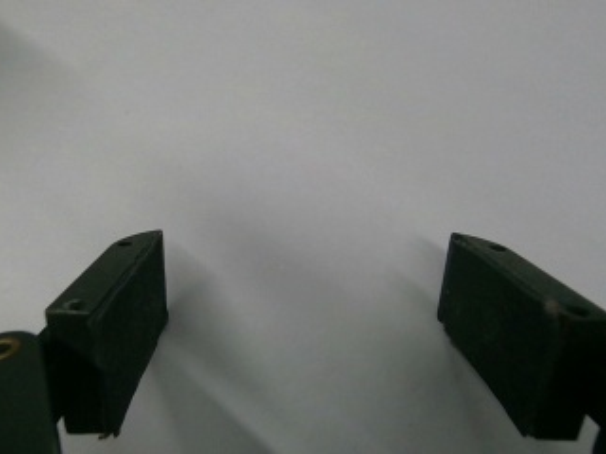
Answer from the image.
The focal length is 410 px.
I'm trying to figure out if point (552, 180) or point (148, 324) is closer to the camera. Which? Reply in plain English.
Between point (552, 180) and point (148, 324), the one more in the foreground is point (148, 324).
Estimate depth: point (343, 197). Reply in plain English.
The scene depth at point (343, 197) is 12.6 cm.
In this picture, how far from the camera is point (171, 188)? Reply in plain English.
The distance from the camera to point (171, 188) is 11.4 cm.
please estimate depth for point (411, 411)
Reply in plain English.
The range from the camera to point (411, 411) is 9.7 cm.
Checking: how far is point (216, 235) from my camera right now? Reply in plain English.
Point (216, 235) sits 11.0 cm from the camera.
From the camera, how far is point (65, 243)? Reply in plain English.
Measured from the camera, point (65, 243) is 9.4 cm away.
